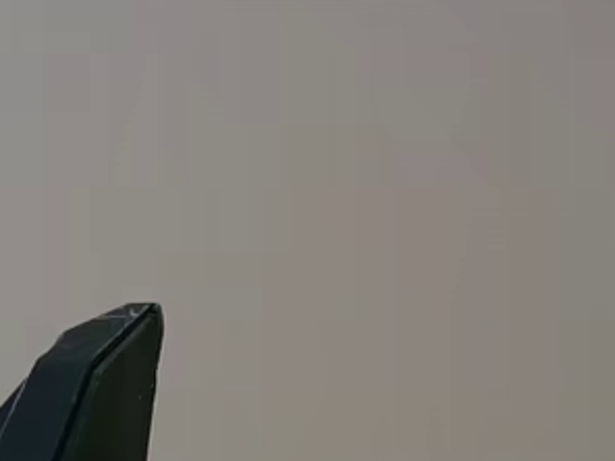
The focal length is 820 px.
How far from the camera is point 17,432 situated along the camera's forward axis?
8.7cm

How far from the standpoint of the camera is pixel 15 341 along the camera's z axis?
0.242m

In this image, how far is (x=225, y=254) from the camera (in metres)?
0.270

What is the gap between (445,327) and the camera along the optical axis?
0.807 feet

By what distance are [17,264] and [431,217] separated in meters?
0.137

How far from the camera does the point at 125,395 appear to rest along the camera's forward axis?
10.6 centimetres

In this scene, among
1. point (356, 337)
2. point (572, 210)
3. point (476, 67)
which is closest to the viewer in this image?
point (356, 337)

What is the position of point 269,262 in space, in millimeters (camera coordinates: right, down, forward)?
(-12, 11, 266)

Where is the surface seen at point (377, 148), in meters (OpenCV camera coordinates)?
(0.026, -0.031, 0.312)

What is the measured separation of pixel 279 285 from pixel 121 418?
15.7 centimetres

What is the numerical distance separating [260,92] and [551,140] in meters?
0.118

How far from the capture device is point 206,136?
1.039 feet

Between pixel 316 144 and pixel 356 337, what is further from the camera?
pixel 316 144

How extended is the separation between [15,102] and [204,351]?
152 mm

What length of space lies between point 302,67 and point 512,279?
143 millimetres

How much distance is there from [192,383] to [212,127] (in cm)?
12.2

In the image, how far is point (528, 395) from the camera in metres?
0.227

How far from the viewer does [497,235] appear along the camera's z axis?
27.6cm

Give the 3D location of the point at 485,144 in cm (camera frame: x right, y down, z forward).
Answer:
(6.8, -3.3, 31.4)

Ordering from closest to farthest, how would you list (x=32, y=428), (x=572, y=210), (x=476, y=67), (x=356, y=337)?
(x=32, y=428), (x=356, y=337), (x=572, y=210), (x=476, y=67)

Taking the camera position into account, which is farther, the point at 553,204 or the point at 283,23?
the point at 283,23

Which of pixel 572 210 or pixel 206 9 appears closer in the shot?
pixel 572 210

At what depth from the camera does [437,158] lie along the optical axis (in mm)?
307
